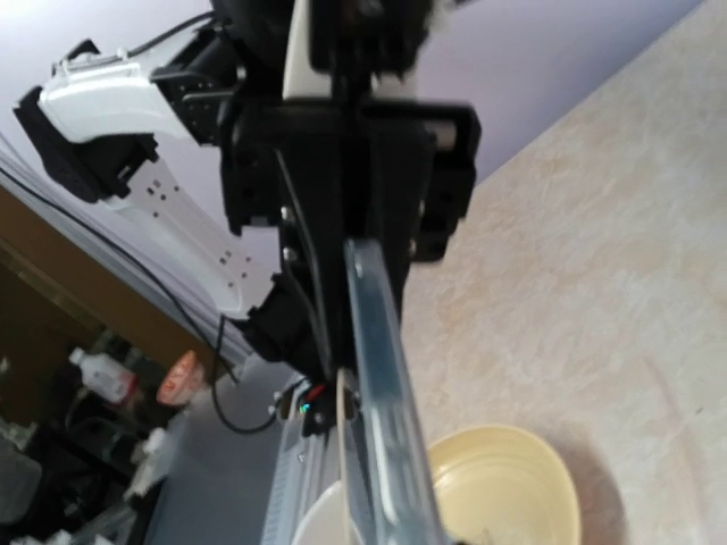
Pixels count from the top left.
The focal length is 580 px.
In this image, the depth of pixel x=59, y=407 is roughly 397.0 centimetres.
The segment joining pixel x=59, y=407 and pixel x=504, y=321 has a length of 428.2 centimetres.
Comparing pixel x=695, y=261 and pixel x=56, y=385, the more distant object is pixel x=56, y=385.
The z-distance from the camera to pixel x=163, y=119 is 35.7 centimetres.
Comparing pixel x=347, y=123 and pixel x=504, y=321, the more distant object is pixel x=504, y=321.
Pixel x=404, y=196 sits 19.7 centimetres from the camera.
